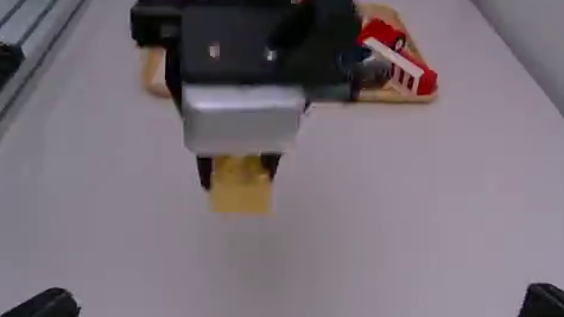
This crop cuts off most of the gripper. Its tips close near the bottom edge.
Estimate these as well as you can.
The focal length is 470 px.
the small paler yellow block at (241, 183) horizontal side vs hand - left
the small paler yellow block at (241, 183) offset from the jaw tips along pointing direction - 14.7 cm
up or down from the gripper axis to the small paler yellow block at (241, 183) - down
